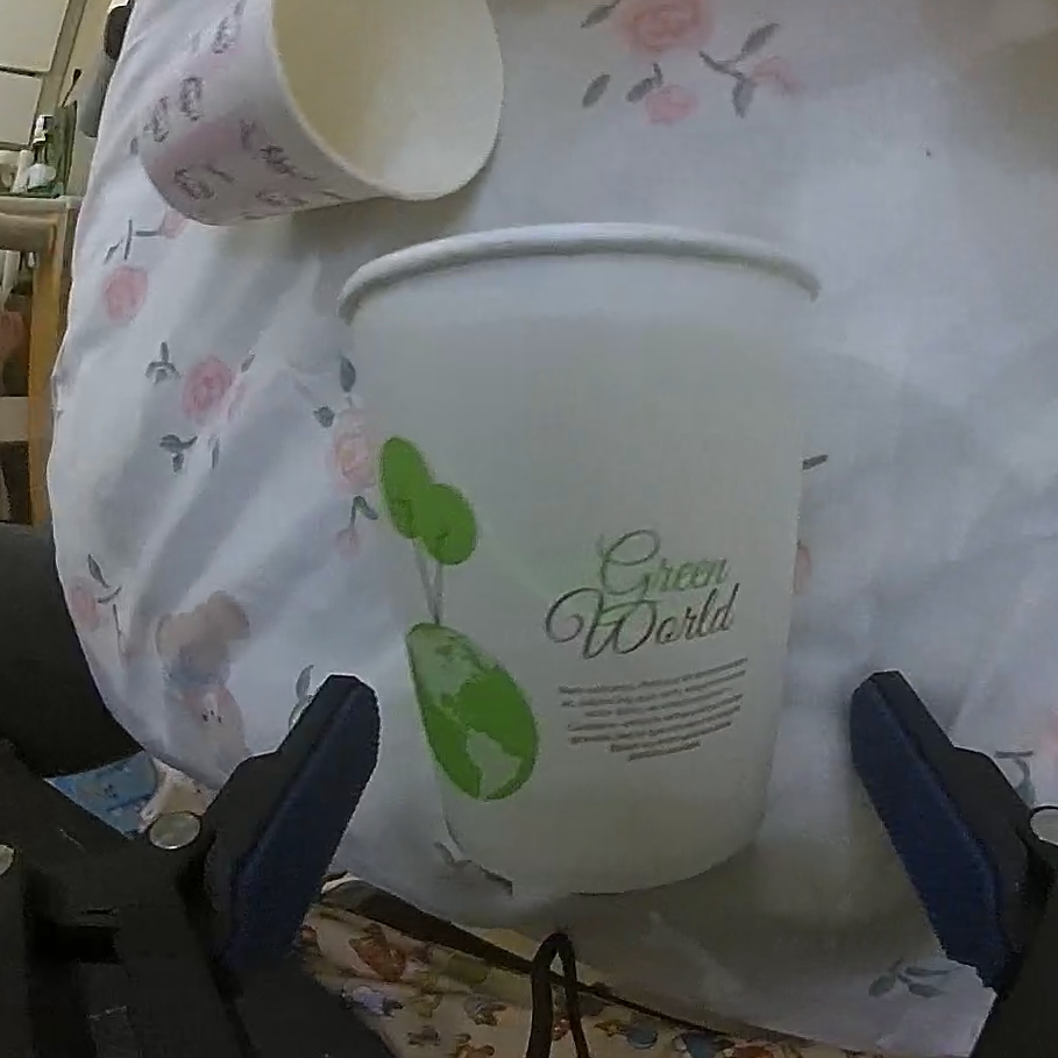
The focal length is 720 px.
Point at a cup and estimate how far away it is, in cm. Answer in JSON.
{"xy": [581, 399], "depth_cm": 7.3}
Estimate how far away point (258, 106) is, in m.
0.11
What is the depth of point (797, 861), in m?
0.11
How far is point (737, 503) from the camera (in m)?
0.08
